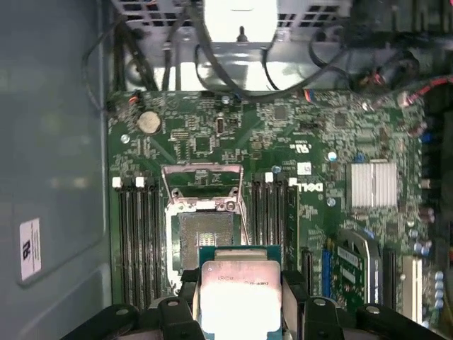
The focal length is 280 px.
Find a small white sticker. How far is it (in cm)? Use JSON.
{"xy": [29, 229], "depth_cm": 15.4}
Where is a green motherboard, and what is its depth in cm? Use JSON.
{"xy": [306, 171], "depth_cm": 27.1}
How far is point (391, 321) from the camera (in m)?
0.094
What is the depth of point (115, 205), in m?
0.263
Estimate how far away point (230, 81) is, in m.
0.222
